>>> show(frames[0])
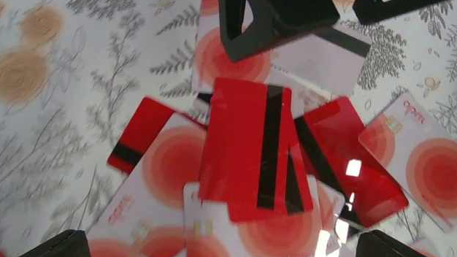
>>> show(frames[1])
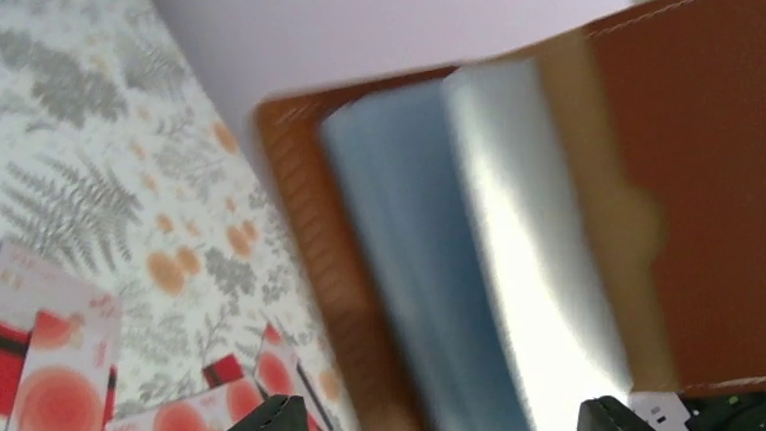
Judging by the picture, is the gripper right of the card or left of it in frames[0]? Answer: Left.
